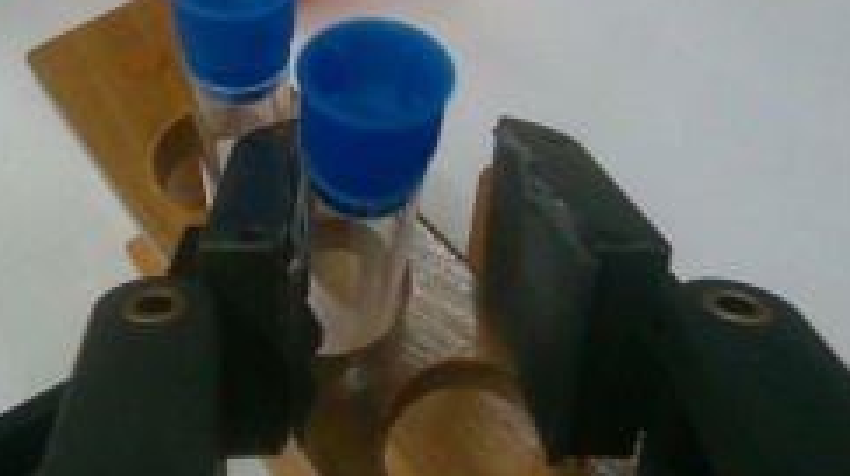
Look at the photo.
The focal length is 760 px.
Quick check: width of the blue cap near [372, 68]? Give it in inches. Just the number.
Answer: 0.5
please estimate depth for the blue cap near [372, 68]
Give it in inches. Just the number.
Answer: 2.7
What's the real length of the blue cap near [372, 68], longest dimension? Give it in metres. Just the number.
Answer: 0.018
